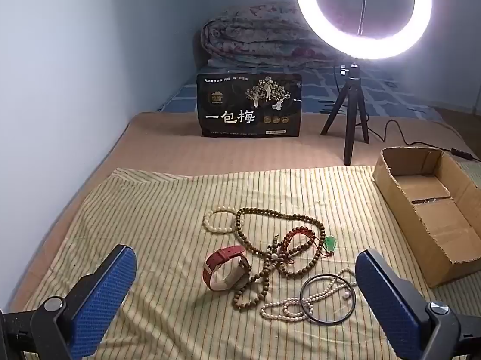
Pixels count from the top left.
Reading the image from its top edge downward, does the green pendant seen at <330, 244> come before the small tripod seen at <352, 100>?
Answer:
No.
Which direction, left or right, would you tug the green pendant seen at <330, 244> to get it farther from the middle of the image?
Answer:
Right.
If the photo were rotated a quarter turn clockwise, would the green pendant seen at <330, 244> end up nearer the top or bottom?
Answer:
Bottom.
If the photo is cropped starting at the upper edge, would the small tripod seen at <352, 100> be removed before the green pendant seen at <330, 244>?
Answer:
Yes.
